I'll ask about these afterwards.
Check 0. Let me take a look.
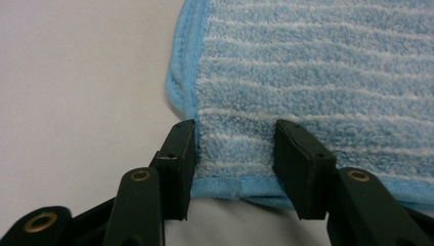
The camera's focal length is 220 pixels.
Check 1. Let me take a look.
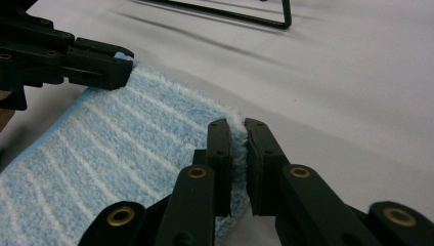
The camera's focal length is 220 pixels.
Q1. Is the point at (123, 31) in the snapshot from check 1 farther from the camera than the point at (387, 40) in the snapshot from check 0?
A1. yep

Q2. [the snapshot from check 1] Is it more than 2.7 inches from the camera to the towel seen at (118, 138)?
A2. yep

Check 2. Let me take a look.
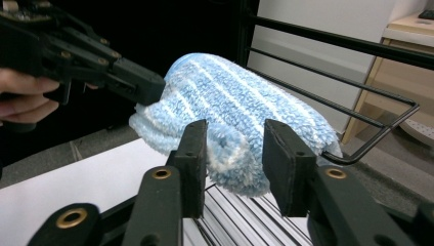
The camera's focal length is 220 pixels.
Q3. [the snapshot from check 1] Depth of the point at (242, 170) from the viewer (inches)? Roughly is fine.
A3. 4 inches

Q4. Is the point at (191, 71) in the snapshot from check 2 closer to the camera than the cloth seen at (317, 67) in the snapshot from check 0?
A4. nope

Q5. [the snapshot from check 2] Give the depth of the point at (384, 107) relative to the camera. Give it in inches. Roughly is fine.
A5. 47 inches

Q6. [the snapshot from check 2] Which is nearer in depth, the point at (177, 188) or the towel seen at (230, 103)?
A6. the point at (177, 188)

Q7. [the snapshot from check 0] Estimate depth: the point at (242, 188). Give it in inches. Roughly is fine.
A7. 4 inches

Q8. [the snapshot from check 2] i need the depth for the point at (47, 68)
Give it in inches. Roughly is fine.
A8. 6 inches

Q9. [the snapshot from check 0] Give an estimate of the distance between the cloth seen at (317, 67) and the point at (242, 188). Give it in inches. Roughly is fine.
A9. 3 inches

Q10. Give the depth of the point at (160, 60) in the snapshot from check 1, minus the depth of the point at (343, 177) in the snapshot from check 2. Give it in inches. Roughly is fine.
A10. 5 inches

